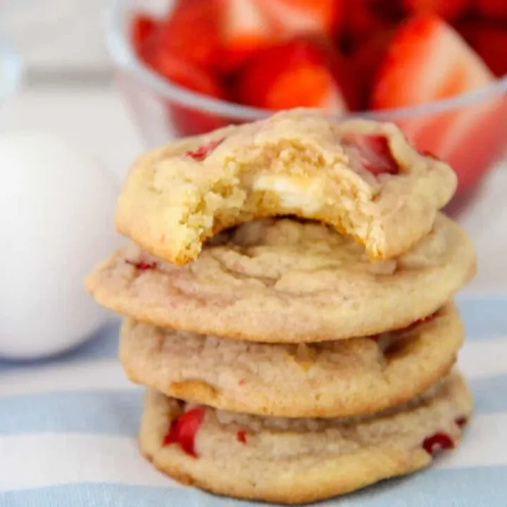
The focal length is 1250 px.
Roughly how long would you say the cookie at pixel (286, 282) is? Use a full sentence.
In real life, the cookie at pixel (286, 282) is about 6.9 centimeters long.
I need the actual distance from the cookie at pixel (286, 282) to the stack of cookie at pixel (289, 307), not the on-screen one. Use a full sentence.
Measured point to point, the cookie at pixel (286, 282) and the stack of cookie at pixel (289, 307) are 0.7 centimeters apart.
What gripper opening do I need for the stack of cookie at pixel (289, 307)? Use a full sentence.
The stack of cookie at pixel (289, 307) has a width of 7.0 centimeters.
